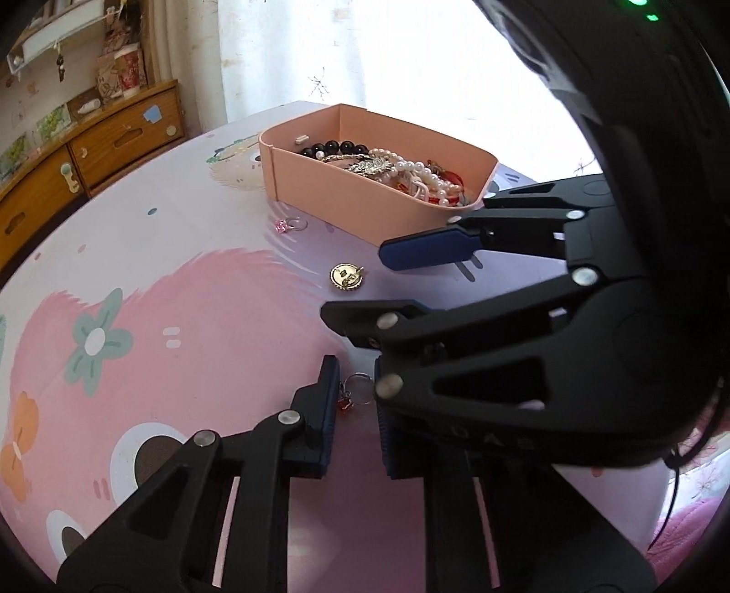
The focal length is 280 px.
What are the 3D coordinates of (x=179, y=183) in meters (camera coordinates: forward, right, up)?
(0.239, -0.188, 0.109)

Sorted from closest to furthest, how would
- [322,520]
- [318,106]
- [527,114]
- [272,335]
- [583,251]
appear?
[583,251]
[322,520]
[272,335]
[527,114]
[318,106]

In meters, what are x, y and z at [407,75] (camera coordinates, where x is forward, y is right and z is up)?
(0.307, 0.069, 0.295)

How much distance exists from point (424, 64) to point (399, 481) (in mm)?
421

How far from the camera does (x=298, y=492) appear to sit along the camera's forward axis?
94 mm

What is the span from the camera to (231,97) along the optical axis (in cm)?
41.6

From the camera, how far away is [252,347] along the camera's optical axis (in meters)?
0.137

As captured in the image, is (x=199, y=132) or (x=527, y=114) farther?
(x=199, y=132)

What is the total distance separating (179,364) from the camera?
12.5cm

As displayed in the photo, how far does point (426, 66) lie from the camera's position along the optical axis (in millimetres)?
276

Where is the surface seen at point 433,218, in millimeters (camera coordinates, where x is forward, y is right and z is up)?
(150, 42, 38)

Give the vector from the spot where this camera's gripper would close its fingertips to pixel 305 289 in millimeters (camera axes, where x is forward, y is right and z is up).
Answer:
(33, -30, 33)

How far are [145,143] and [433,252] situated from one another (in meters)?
0.848

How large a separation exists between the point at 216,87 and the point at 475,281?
0.608 meters

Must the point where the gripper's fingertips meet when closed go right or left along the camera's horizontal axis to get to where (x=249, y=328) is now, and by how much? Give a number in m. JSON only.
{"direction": "left", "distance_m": 0.059}

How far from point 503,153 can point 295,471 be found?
396mm

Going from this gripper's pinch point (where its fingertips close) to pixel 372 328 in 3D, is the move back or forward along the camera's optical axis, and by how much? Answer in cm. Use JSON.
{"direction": "back", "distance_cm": 2.9}

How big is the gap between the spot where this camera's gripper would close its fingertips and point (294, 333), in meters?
0.038

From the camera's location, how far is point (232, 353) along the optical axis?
13.4cm

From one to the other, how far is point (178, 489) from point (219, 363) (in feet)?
0.288

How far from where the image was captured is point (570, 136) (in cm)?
22.7

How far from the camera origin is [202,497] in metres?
0.044

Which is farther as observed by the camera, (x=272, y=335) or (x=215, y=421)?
(x=272, y=335)

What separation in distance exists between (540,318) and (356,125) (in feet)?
0.926

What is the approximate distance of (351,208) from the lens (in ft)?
0.588

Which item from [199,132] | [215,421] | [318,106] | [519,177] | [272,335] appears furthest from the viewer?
[199,132]

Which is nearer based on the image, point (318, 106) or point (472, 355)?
point (472, 355)
